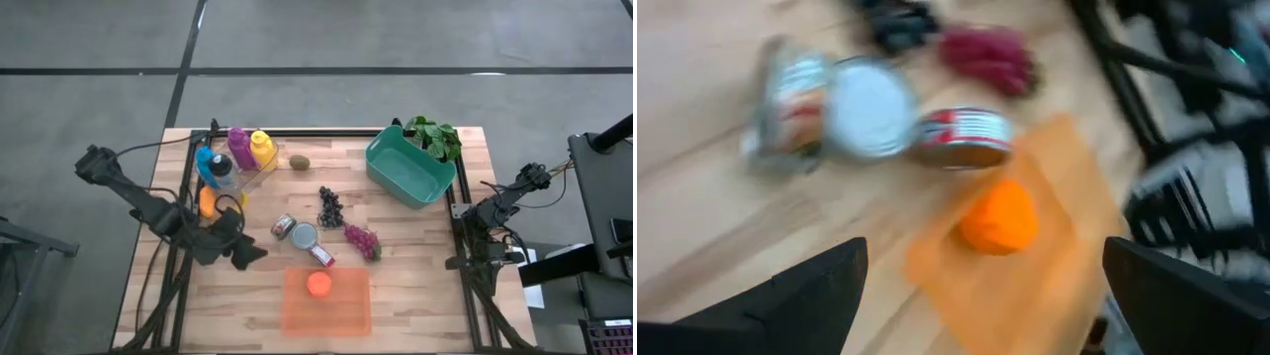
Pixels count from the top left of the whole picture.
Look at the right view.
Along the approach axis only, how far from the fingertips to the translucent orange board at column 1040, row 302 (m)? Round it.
The translucent orange board at column 1040, row 302: 0.23 metres.
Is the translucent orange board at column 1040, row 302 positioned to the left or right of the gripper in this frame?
Pretty sure it's right.
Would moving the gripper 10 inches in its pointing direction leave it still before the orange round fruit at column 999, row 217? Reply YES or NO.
NO
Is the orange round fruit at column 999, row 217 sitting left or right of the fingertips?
Right!
